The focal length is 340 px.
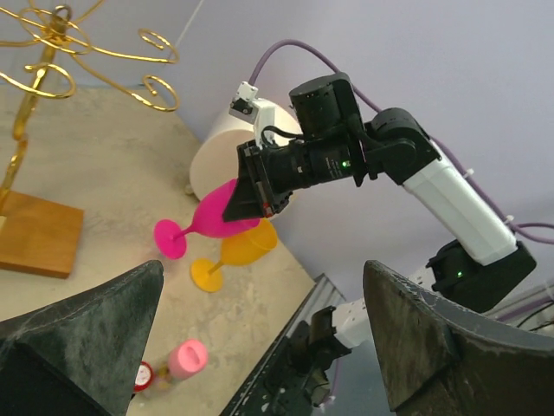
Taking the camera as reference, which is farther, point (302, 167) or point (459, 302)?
point (459, 302)

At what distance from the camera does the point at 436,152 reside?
0.367 metres

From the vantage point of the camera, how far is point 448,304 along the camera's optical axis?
0.310 feet

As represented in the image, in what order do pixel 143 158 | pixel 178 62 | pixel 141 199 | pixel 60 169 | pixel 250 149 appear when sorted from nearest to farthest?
pixel 250 149 < pixel 60 169 < pixel 141 199 < pixel 143 158 < pixel 178 62

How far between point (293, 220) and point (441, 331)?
2.793ft

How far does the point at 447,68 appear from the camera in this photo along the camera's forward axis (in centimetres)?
66.7

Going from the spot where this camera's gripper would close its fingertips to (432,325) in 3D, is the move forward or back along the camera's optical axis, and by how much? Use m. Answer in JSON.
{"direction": "back", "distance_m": 0.066}

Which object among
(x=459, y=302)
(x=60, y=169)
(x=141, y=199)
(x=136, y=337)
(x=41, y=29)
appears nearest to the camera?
(x=136, y=337)

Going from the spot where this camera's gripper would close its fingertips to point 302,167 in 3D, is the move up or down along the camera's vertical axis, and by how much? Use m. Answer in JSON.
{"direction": "up", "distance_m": 0.077}

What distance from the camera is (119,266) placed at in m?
0.563

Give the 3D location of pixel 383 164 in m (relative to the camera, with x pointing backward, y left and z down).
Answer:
(-0.370, -0.113, -0.051)

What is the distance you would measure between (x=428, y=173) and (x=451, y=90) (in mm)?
397

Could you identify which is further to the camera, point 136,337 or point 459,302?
point 459,302

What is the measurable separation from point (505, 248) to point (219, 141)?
51.1 centimetres

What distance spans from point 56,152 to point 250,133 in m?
0.359

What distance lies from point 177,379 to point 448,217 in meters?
0.396

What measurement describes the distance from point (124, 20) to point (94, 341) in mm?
842

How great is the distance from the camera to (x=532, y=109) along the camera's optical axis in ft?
2.068

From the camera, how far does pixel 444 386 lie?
77mm

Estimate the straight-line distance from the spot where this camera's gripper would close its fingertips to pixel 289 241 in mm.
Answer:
808

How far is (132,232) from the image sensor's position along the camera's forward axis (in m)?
0.621

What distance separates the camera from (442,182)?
389mm

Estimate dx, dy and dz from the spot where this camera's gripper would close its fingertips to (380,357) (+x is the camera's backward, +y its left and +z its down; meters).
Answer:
(0.026, -0.044, 0.029)

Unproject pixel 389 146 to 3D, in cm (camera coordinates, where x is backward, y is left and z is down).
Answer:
(-35.6, -11.5, -6.9)

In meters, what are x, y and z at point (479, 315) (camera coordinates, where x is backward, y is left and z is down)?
(-0.086, -0.051, 0.027)

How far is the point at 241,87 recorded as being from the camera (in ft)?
1.325

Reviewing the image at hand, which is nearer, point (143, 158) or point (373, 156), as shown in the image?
point (373, 156)
